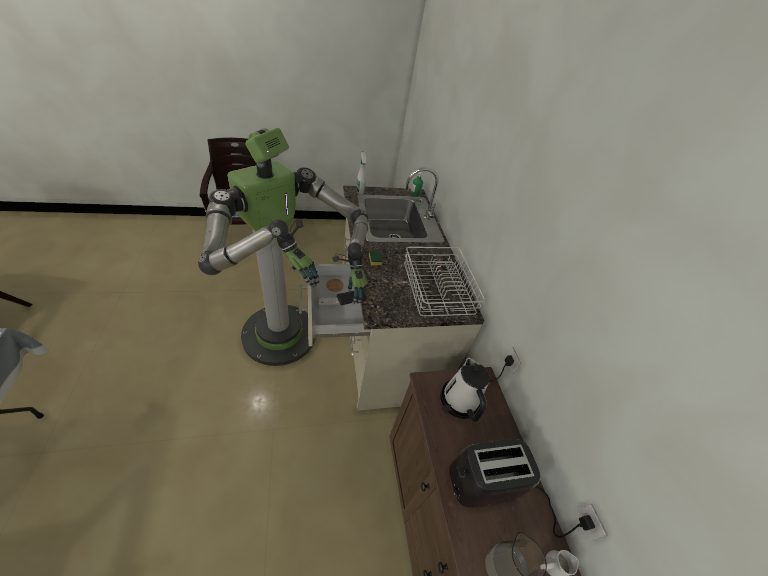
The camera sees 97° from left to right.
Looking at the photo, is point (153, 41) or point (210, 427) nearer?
point (210, 427)

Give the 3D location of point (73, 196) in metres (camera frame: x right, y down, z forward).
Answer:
(-2.849, -0.840, 3.115)

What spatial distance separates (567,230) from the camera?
3.839 ft

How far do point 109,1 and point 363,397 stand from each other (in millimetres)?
3088

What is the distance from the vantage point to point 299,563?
1.665 meters

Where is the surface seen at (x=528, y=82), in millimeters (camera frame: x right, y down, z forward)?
(580, -825, 1362)

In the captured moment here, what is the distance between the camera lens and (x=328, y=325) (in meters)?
1.652

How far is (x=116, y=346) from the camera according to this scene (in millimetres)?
2327

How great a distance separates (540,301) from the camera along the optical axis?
1314 millimetres

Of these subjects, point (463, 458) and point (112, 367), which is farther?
point (112, 367)

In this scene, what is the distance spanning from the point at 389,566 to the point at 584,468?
118.2 cm

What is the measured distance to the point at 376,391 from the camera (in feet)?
6.879

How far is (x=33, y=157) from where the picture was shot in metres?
2.834

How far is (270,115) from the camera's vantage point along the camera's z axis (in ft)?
9.497

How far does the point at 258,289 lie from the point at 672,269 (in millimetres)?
2698

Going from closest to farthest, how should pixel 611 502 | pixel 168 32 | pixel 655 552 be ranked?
1. pixel 655 552
2. pixel 611 502
3. pixel 168 32

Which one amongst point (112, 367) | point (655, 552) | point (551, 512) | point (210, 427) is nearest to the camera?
point (655, 552)

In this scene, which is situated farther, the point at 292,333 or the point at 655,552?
the point at 292,333

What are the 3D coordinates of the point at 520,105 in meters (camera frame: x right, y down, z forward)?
(0.569, -0.761, 1.416)

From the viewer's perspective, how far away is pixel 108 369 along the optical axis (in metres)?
2.207

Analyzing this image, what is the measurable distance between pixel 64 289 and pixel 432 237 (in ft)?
9.199

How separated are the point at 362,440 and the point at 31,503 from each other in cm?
167.4

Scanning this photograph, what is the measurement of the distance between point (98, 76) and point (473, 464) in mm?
3527
